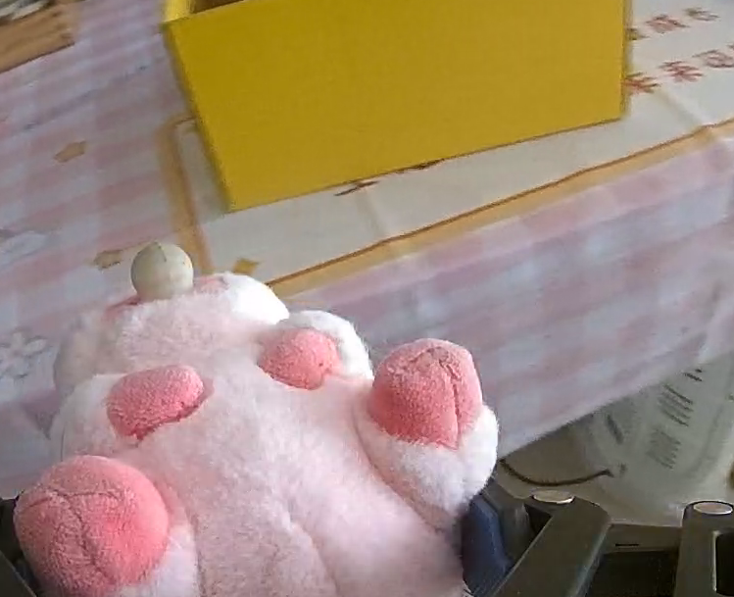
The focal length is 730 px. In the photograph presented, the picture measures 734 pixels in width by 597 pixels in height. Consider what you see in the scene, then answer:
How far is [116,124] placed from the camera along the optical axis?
50.0 cm

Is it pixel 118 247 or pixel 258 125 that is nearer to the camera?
pixel 258 125

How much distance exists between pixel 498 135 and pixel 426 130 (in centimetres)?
4.3

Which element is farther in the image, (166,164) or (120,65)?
(120,65)

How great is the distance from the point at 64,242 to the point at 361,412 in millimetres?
352

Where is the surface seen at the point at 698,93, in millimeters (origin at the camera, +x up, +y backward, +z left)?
(126, -416, -212)

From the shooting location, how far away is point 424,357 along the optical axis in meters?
0.110

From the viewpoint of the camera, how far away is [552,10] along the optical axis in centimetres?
34.8

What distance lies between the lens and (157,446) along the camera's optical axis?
0.100 meters

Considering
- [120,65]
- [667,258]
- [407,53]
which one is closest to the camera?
[407,53]

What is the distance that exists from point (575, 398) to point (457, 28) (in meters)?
0.229

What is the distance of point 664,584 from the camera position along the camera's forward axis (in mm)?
84

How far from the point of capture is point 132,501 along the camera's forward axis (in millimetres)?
87

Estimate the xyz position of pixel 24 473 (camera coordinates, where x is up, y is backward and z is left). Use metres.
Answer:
(-0.096, -0.353, 0.180)

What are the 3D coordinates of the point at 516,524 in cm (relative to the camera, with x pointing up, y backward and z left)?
(-3.1, -9.6, -2.1)

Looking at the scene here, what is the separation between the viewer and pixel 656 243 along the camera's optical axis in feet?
1.217

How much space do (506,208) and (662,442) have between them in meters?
0.642

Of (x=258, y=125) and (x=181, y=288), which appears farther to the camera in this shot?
(x=258, y=125)

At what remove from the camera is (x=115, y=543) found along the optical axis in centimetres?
8.4

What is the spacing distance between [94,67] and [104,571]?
592 mm

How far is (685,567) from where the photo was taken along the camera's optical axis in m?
0.075

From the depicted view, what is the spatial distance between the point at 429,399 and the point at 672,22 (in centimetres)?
49.1

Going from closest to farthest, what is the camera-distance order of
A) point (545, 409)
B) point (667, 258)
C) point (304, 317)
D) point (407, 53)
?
point (304, 317)
point (407, 53)
point (667, 258)
point (545, 409)
